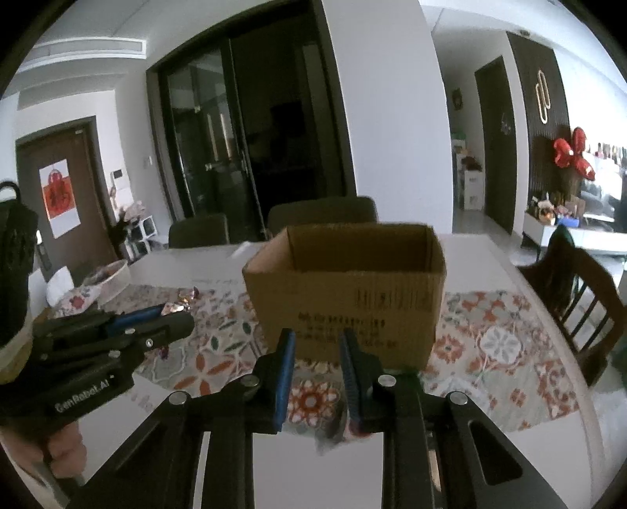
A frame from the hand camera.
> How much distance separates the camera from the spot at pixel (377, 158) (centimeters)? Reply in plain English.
The camera is separated from the spot at pixel (377, 158) by 125.2 centimeters.
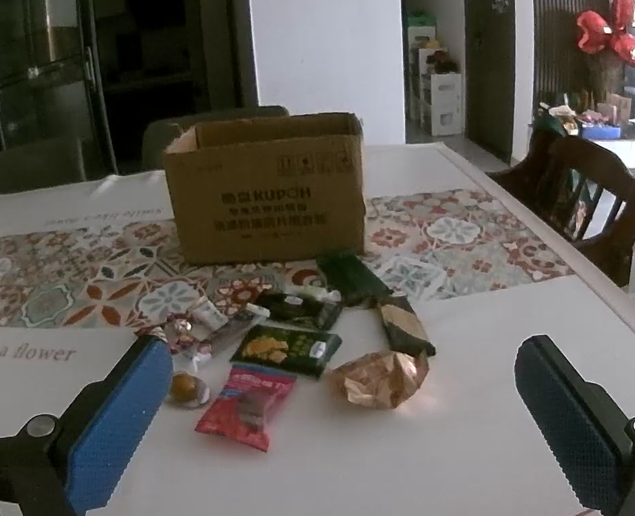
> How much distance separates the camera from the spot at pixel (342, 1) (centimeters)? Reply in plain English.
The camera is separated from the spot at pixel (342, 1) by 139.5 centimeters.
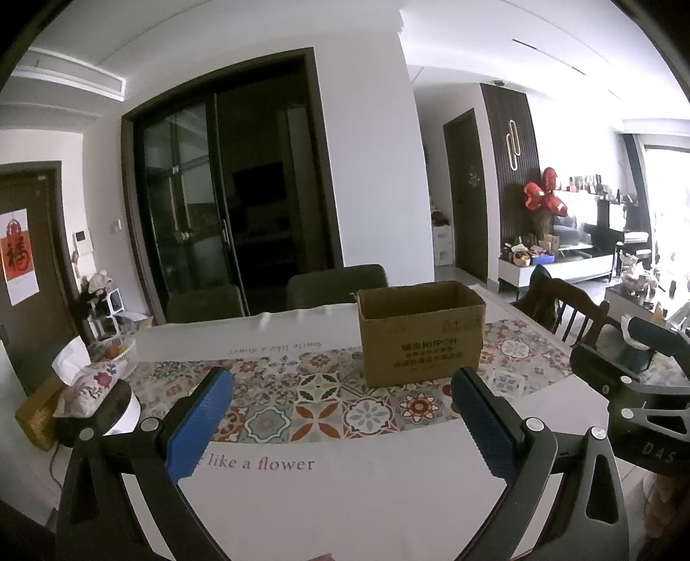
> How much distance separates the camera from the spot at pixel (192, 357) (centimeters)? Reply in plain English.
The camera is separated from the spot at pixel (192, 357) by 67.5 centimeters.
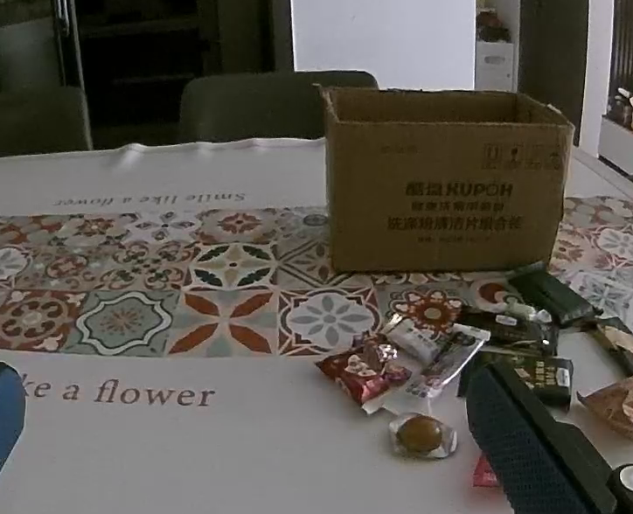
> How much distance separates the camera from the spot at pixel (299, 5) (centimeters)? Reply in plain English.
The camera is separated from the spot at pixel (299, 5) by 149.6 centimeters.
